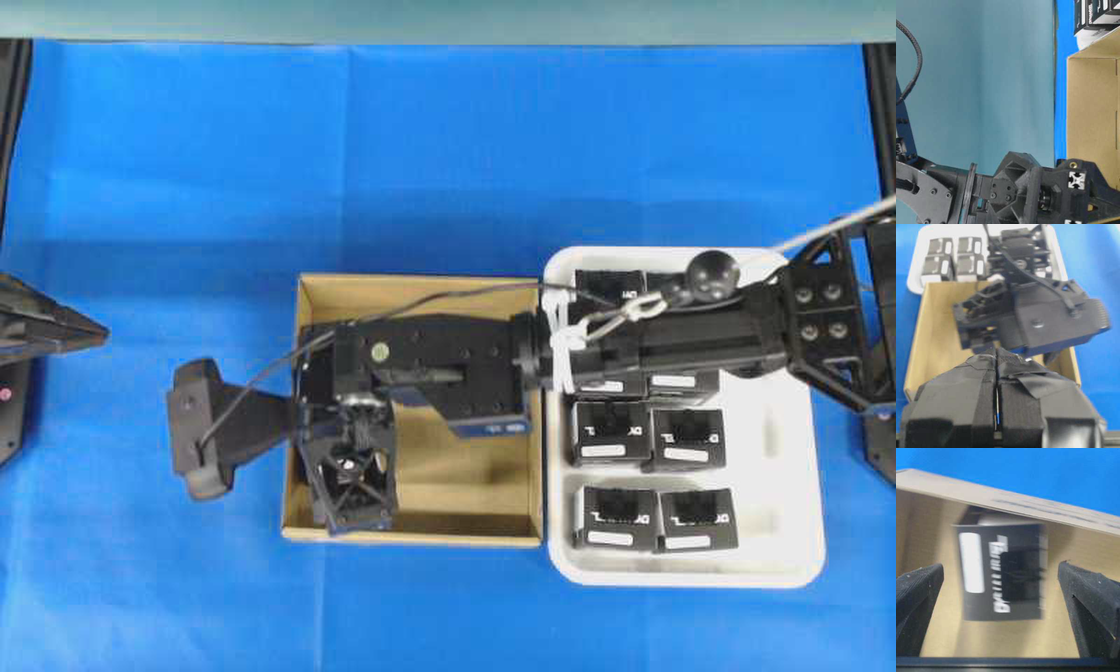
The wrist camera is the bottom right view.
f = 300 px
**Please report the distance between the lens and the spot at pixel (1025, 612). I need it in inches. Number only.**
7

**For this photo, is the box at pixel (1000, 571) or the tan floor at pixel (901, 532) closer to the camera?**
box

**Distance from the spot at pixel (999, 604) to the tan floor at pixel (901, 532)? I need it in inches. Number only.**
3

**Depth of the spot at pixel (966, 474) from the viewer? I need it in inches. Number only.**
8

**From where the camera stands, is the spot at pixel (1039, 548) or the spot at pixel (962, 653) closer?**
spot at pixel (1039, 548)

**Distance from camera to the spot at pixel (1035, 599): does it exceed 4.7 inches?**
yes

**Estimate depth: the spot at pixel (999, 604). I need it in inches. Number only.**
7

